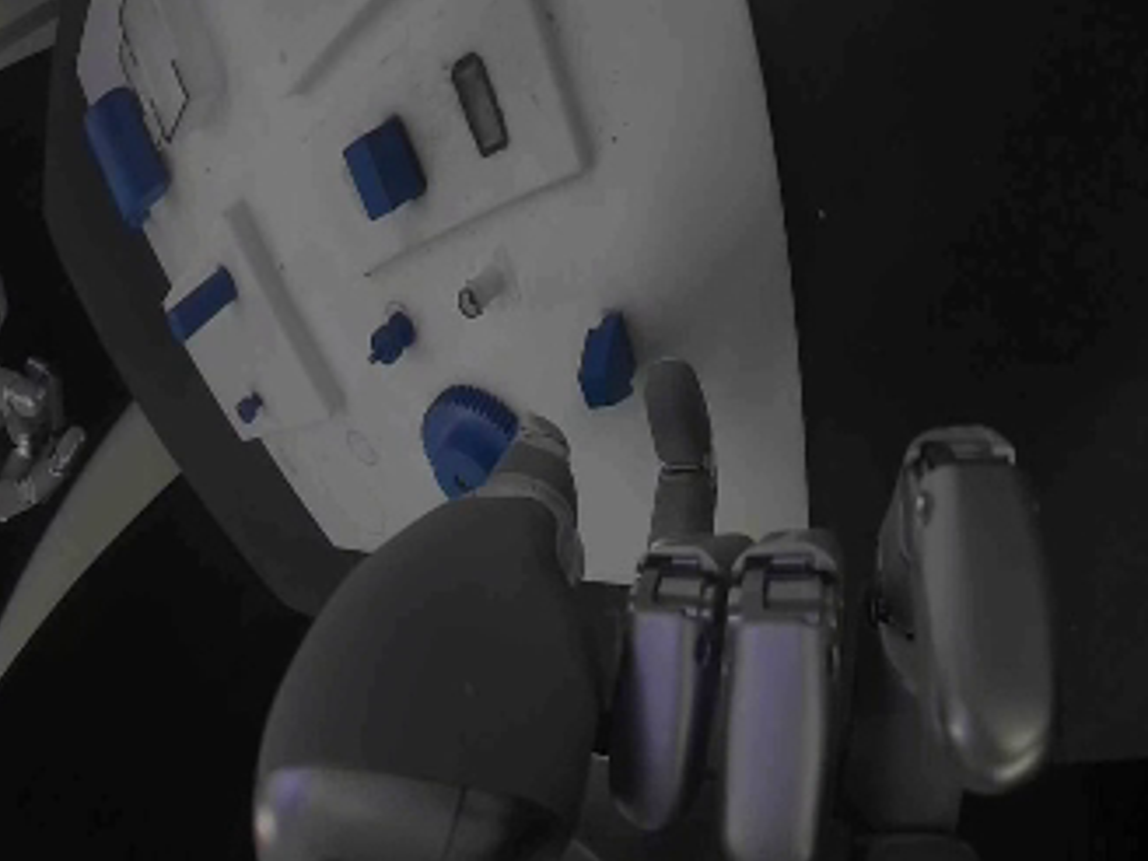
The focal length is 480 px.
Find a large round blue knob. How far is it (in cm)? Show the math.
Position in the image: (467, 432)
Edges: (435, 474), (490, 397)
Size in pixels = √((490 − 435)² + (474 − 397)²) = 95 px
Actual size ≈ 4.2 cm
Distance = focal length × actual size / size in pixels = 480 × 4.2 / 95 = 21.2 cm
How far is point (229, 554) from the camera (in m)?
1.136
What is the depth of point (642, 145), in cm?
12.0
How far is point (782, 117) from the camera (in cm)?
10.7
